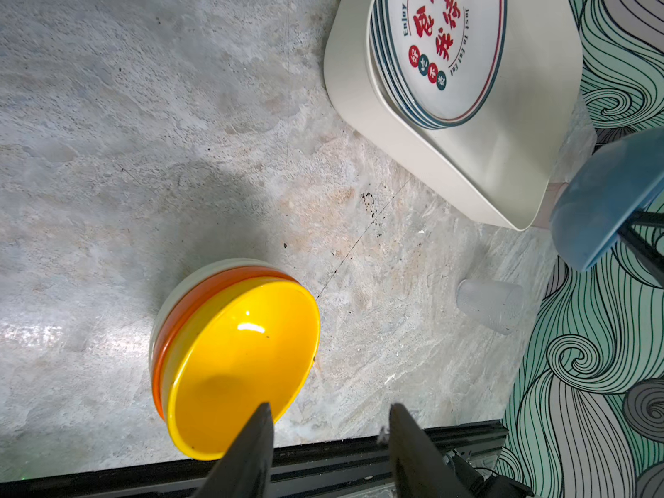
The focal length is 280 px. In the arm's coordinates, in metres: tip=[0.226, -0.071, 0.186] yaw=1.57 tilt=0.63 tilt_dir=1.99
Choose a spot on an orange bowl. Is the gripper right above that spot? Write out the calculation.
Orange bowl: at (196, 293)
Where the gripper would land: (210, 278)
Error right in the image ≈ -0.022 m
Error up in the image ≈ 0.016 m (measured in the arm's xy plane; from this camera angle, the point appears below the landing spot)
Image right, in the arm's axes = (cos(yaw), sin(yaw)) = (cos(1.57), sin(1.57)) = (0.001, 1.000)
Image up, in the arm's axes = (-sin(yaw), cos(yaw)) = (-1.000, 0.001)
Move = error right * image right + error up * image up = -0.022 * (0.001, 1.000) + 0.016 * (-1.000, 0.001) = (-0.016, -0.022) m
Target = tip + move = (0.226, -0.071) + (-0.016, -0.022) = (0.210, -0.093) m
Distance to move = sqrt((-0.016)^2 + (-0.022)^2) = 0.027 m
Lined up (within 0.02 m)? 0.027 >= 0.02, so no
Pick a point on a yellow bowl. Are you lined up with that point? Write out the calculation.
Yellow bowl: at (235, 358)
Where the gripper would land: (210, 278)
Error right in the image ≈ 0.004 m
Error up in the image ≈ -0.047 m
Image right, in the arm's axes = (cos(yaw), sin(yaw)) = (cos(1.57), sin(1.57)) = (0.001, 1.000)
Image up, in the arm's axes = (-sin(yaw), cos(yaw)) = (-1.000, 0.001)
Move = error right * image right + error up * image up = 0.004 * (0.001, 1.000) + (-0.047) * (-1.000, 0.001) = (0.047, 0.004) m
Target = tip + move = (0.226, -0.071) + (0.047, 0.004) = (0.273, -0.067) m
Distance to move = sqrt(0.047^2 + 0.004^2) = 0.047 m
Lined up (within 0.02 m)? 0.047 >= 0.02, so no
